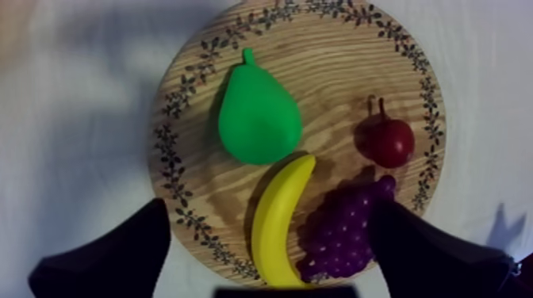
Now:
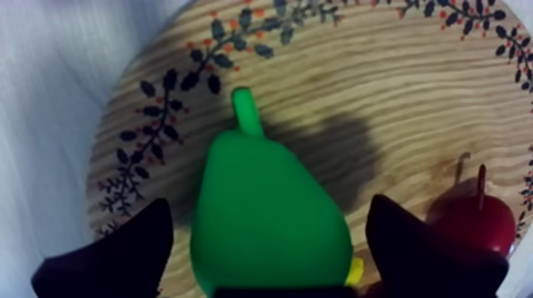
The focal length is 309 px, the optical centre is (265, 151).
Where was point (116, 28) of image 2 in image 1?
[186, 19]
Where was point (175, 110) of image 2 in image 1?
[215, 56]
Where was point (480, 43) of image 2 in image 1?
[366, 30]
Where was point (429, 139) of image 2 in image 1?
[345, 83]
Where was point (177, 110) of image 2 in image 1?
[216, 56]
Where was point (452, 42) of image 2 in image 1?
[349, 30]
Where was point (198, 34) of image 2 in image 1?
[230, 22]
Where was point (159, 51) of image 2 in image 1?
[211, 28]
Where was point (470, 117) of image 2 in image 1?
[369, 72]
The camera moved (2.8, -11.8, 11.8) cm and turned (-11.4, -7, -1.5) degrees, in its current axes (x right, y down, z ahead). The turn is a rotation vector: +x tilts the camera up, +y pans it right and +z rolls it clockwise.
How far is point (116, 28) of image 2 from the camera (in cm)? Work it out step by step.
Match in image 1: (186, 19)
Lens distortion: too large to triangulate
Estimated depth ≈ 11.9 cm
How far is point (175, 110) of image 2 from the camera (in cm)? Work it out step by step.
Match in image 1: (215, 56)
Lens distortion: small
With the camera's turn undone = (215, 56) rotated by (11.4, 7, 1.5) degrees = (254, -16)
Parallax in y = -16 − 110 = -126 px
Pixels from centre = -16 − 151 = -167 px
Depth = (focal length × move down − pixels from centre × move ahead) / parallax = (309 × (-11.8) − (-167) × 11.8) / (-126) = (-3646.2 − (-1970.6)) / (-126) = -1675.6 / (-126) = 13.3 cm
